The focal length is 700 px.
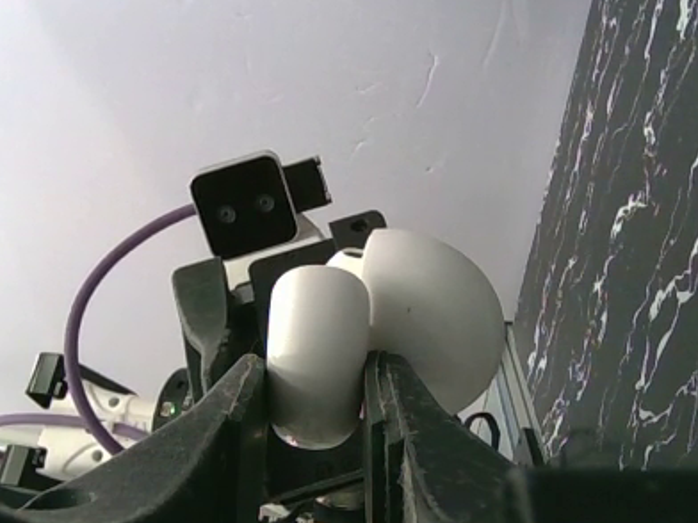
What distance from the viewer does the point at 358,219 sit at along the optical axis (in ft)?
0.945

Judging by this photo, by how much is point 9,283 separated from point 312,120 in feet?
1.442

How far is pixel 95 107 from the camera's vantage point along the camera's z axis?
2.607 feet

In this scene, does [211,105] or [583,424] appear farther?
[211,105]

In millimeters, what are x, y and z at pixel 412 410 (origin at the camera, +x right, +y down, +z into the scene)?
(10, 22, 105)

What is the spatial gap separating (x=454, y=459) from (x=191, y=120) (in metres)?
0.751

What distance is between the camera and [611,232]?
1.686 feet

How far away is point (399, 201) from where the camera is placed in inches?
31.38

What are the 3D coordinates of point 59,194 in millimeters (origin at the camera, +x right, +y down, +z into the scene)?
(-342, -79, 834)

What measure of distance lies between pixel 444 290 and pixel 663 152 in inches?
13.94

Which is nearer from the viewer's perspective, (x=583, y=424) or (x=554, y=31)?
(x=583, y=424)

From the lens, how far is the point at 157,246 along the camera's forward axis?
840 millimetres

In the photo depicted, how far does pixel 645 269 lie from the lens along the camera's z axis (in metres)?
0.436

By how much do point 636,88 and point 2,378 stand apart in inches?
33.07

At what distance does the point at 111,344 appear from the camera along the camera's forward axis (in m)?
0.897

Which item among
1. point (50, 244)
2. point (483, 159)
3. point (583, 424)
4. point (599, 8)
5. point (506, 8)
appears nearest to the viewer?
point (583, 424)

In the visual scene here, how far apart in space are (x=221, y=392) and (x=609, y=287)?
436 mm

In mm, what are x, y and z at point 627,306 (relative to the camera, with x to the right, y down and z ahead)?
(183, 30, 456)

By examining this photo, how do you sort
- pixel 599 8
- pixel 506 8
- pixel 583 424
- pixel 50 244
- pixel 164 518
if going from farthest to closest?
pixel 50 244 → pixel 506 8 → pixel 599 8 → pixel 583 424 → pixel 164 518

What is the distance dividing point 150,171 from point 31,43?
0.185 metres

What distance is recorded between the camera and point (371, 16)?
0.735 meters

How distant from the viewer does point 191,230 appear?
0.829 metres

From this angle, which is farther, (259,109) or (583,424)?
(259,109)
